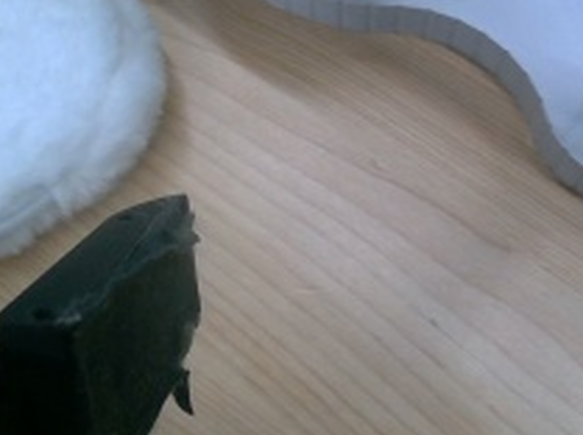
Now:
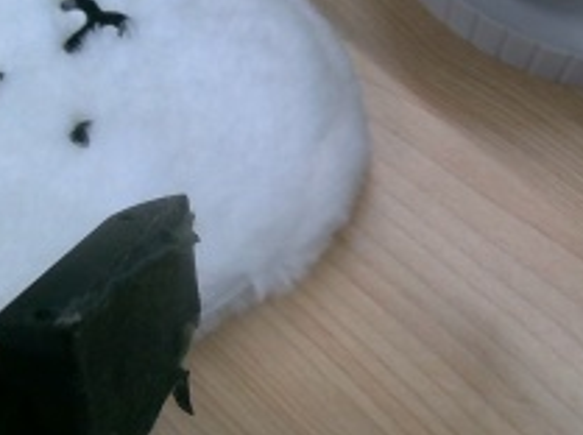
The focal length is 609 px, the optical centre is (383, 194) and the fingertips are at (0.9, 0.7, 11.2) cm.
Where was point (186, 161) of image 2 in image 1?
out of view
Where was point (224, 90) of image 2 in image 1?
[22, 35]
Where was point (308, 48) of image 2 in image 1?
[100, 0]
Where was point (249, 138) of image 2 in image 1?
[44, 72]
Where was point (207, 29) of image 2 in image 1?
out of view
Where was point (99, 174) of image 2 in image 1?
out of view
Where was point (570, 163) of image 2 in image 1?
[351, 92]
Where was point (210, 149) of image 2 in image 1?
[9, 83]
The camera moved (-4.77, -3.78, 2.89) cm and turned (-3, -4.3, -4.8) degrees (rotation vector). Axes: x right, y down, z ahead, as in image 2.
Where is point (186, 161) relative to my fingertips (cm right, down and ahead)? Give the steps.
In image 1: out of view, so can't triangulate
Depth: about 14.6 cm
Right of the camera = (x - centre x) * depth / focal length = (186 - 383) * 14.6 / 609 = -4.7 cm
Down from the camera = (y - centre y) * depth / focal length = (161 - 194) * 14.6 / 609 = -0.8 cm
Offset = (right, down, depth) - fingertips = (-4.7, -0.8, 14.6) - (0.9, 0.7, 11.2) = (-5.6, -1.5, 3.4) cm
If I closed now, would that point be between the fingertips? no
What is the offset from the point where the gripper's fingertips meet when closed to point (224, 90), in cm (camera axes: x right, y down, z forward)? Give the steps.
In image 1: (22, 35)
Lens distortion: small
With the camera's turn undone = (22, 35) rotated by (3, 4.3, 4.8) degrees = (91, -20)
Disparity in x = 91 - 224 = -133 px
Pixels from centre = 91 - 383 = -292 px
Depth = (focal length * move right - pixels from centre * move ahead) / disparity = (609 * (-4.77) - (-292) * 2.89) / (-133) = (-2904.93 - (-843.88)) / (-133) = -2061.05 / (-133) = 15.5 cm
Right of the camera = (x - centre x) * depth / focal length = (224 - 383) * 15.5 / 609 = -4.0 cm
Down from the camera = (y - centre y) * depth / focal length = (90 - 194) * 15.5 / 609 = -2.6 cm
Offset = (right, down, depth) - fingertips = (-4.0, -2.6, 15.5) - (0.9, 0.7, 11.2) = (-4.9, -3.3, 4.3) cm
If I closed now, would that point be between the fingertips? no
